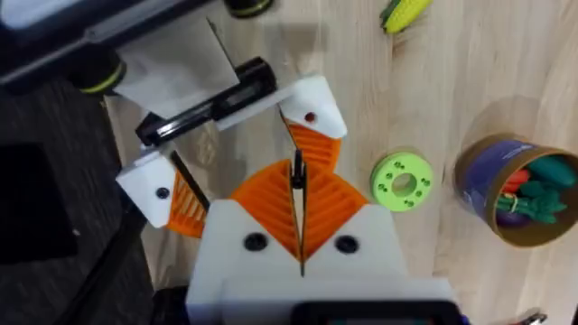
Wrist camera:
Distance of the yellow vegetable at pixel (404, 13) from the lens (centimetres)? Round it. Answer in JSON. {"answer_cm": 38}
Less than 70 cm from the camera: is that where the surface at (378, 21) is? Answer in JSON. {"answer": true}
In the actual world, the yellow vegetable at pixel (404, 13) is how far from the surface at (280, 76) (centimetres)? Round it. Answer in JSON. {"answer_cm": 16}
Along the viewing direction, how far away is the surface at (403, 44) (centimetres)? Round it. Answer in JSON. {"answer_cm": 42}
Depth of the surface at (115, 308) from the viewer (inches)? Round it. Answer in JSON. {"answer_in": 60}
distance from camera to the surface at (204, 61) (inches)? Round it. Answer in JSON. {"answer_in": 7}
